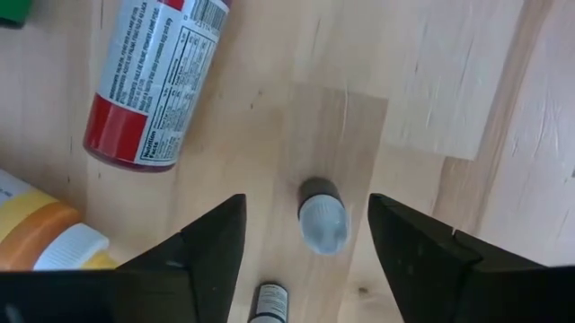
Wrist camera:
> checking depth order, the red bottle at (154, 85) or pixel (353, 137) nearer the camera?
The nearer one is the red bottle at (154, 85).
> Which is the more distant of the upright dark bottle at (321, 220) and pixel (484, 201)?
Pixel (484, 201) is the farther one.
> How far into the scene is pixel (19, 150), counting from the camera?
Its depth is about 5.5 inches.
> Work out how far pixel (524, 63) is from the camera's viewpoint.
It's about 4.8 inches away.
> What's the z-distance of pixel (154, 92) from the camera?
Roughly 3.9 inches.
